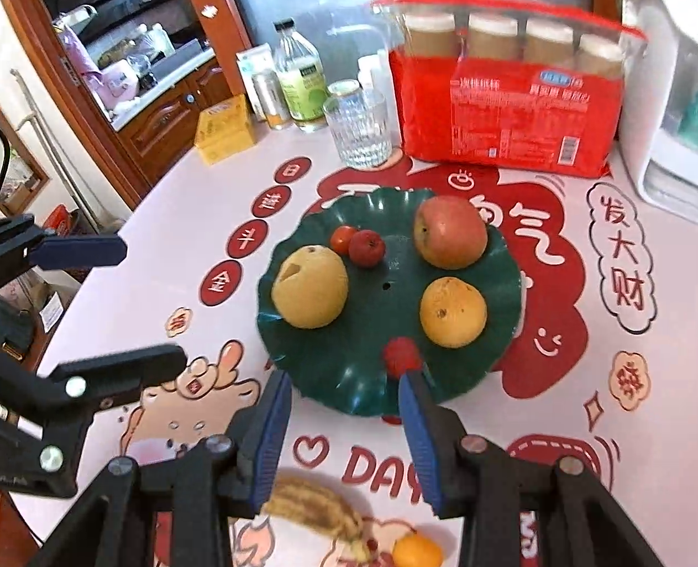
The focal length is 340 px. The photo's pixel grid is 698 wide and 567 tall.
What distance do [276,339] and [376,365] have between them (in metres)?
0.090

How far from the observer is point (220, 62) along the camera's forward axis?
550 mm

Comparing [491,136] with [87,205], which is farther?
[87,205]

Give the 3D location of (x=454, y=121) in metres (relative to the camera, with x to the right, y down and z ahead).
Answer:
(0.122, -0.188, 0.347)

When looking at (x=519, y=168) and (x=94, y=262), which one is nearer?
(x=94, y=262)

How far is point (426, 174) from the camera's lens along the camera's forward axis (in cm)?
40.7

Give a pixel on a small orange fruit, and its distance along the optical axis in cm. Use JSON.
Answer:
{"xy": [418, 555], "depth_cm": 16.5}

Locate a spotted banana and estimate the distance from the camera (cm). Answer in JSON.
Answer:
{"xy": [309, 508], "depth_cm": 19.3}

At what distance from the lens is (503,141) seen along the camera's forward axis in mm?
349

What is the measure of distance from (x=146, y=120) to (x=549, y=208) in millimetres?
1449

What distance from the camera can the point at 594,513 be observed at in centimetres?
4.8

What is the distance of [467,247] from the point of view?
0.276m

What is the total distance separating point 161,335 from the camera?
1.134 ft

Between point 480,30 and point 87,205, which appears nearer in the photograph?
point 480,30

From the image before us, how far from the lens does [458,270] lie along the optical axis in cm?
30.3

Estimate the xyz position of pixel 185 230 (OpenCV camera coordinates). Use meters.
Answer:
(-0.236, -0.079, 0.446)

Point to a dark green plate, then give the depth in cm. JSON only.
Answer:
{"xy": [388, 309], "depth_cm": 30.0}

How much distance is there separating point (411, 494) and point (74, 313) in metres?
0.541

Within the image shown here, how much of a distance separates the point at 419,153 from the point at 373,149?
0.061 meters

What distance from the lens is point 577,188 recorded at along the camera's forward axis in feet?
1.138
